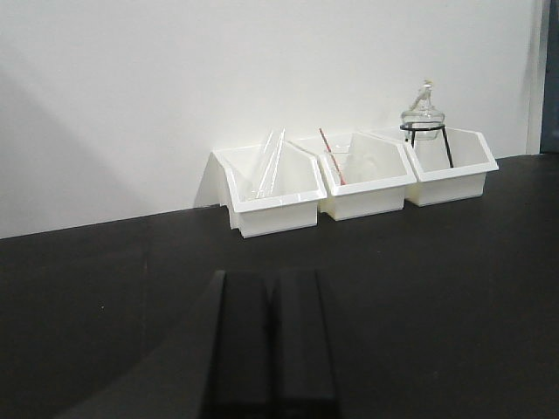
<question>For my depth test, please say which of the spot at x=375, y=366 and the spot at x=31, y=85 is the farther object.</question>
<answer>the spot at x=31, y=85</answer>
<question>The spot at x=555, y=337 to the spot at x=486, y=214, how far?</question>
<answer>33.1 cm</answer>
<question>Looking from the camera, how much further away is the spot at x=486, y=214 than the spot at x=555, y=337?</question>
<answer>30.4 cm</answer>
<question>In this picture, how far from the camera is the spot at x=158, y=230?</question>
<answer>76.3 cm</answer>
<question>The spot at x=172, y=27 to the spot at x=375, y=366, how far?</question>
<answer>79.4 cm</answer>
